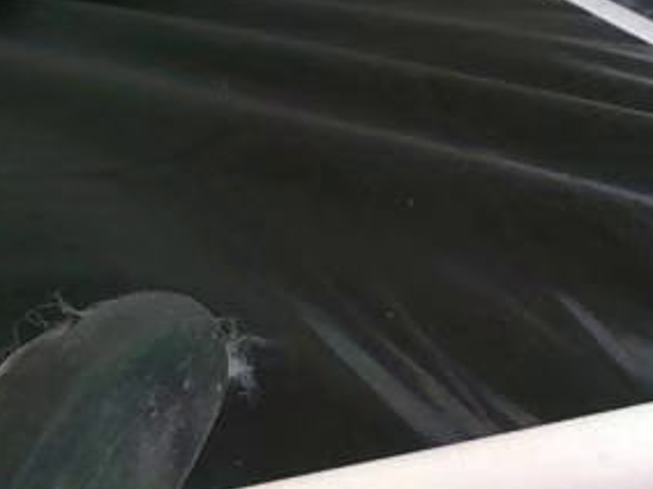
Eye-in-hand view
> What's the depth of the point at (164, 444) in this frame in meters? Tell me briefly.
The depth is 0.085 m.
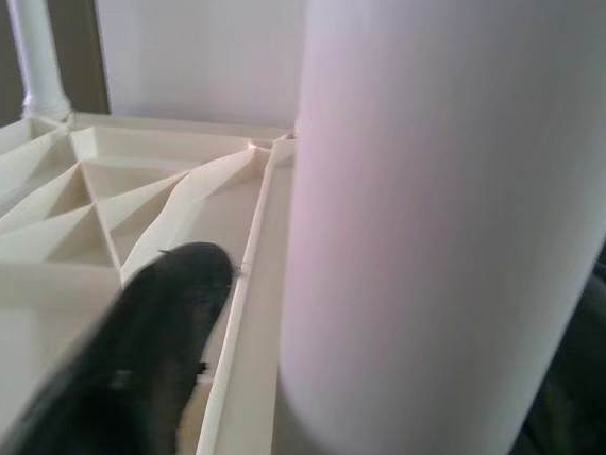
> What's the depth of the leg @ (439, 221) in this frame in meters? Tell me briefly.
The depth is 0.053 m.
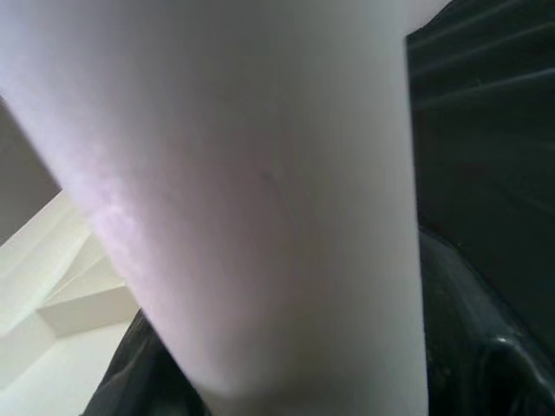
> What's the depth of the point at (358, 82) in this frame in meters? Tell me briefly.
The depth is 0.054 m.
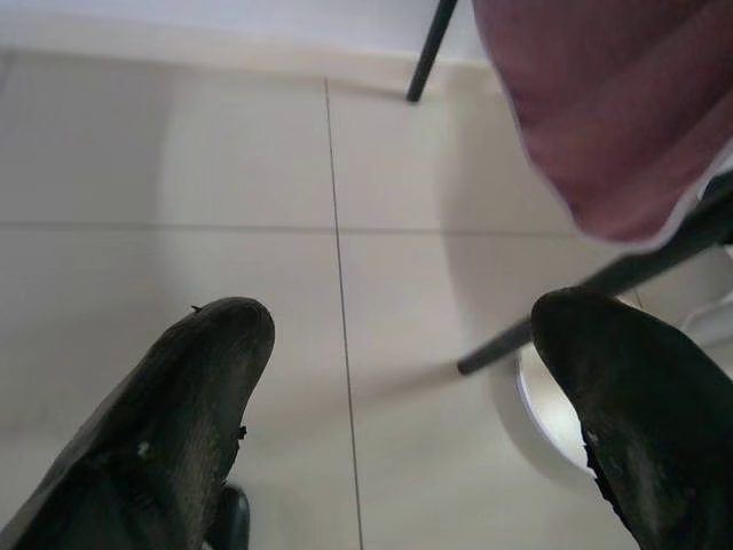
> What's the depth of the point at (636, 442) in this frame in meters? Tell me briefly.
The depth is 0.069 m.
